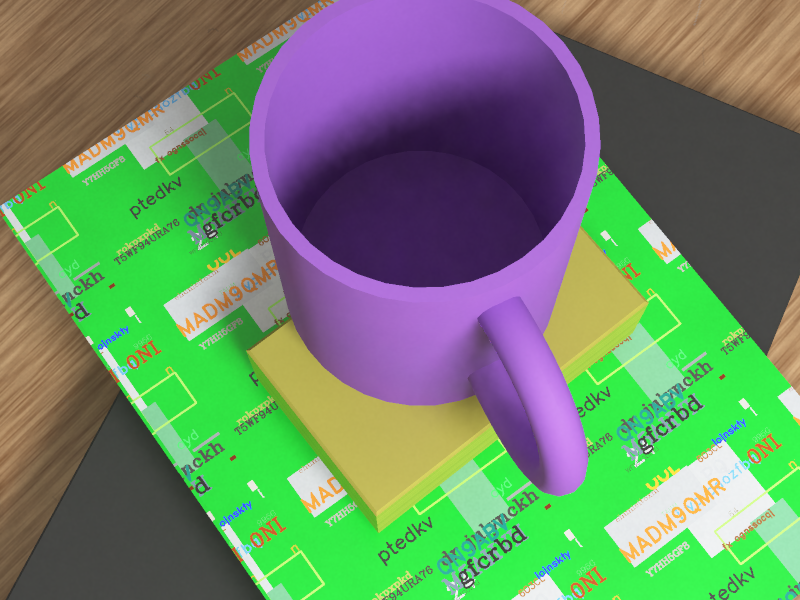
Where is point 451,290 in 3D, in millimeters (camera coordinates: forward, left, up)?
(275, -10, 2)

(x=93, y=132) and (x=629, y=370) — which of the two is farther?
(x=93, y=132)

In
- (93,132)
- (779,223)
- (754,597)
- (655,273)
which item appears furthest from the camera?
(93,132)

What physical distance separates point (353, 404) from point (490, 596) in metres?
0.063

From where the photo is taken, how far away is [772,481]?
37.7cm

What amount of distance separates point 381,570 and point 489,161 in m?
0.109

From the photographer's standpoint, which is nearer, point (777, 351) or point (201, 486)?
point (201, 486)

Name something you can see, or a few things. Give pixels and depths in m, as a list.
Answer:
- mug (432, 200): 0.367 m

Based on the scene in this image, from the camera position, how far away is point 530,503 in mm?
376

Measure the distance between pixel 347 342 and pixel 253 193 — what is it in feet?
0.326

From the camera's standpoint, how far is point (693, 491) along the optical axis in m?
0.377

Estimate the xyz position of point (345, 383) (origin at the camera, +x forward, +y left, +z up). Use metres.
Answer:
(0.356, 0.013, -0.021)

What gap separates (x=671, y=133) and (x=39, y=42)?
0.210 m

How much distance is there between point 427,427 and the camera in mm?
353

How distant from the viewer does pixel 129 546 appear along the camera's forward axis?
0.401 metres

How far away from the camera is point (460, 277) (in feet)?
1.183

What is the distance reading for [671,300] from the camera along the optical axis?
0.393m

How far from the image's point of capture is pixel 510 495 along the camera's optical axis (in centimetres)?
37.7
